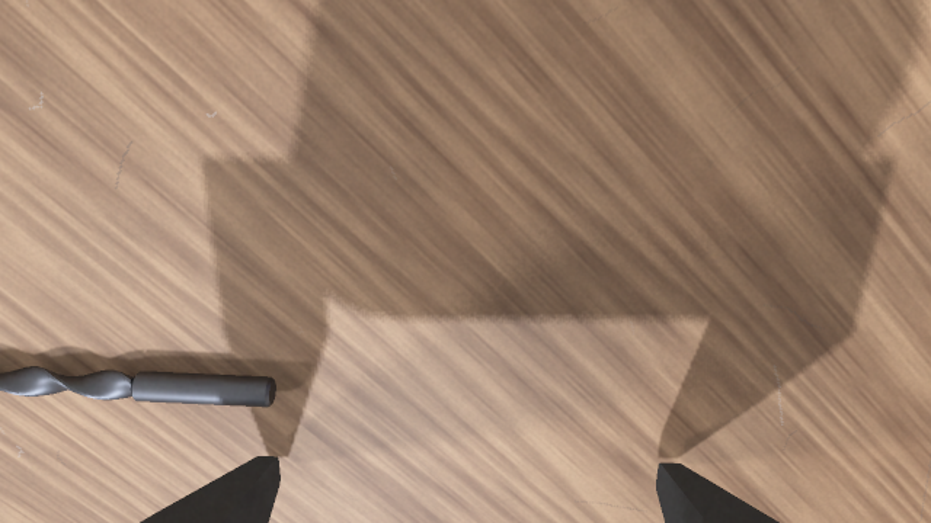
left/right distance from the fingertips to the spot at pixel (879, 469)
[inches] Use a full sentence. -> In the left-right direction, the spot at pixel (879, 469) is displaced from the claw by 3.8 in right.
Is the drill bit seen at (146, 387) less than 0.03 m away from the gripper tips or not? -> no
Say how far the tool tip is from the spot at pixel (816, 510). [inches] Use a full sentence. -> The distance from the fingertips to the spot at pixel (816, 510) is 3.4 in.
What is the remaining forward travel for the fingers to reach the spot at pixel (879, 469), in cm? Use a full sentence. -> The approach-axis offset between the TCP and the spot at pixel (879, 469) is 0.5 cm.
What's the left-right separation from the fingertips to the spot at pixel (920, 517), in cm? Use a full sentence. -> I need to move sideways to line up with the spot at pixel (920, 517), and the move is 10.9 cm right.
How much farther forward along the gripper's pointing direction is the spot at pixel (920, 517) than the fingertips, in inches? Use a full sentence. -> The fingertips would draw level with the spot at pixel (920, 517) after a forward move of 0.2 in.
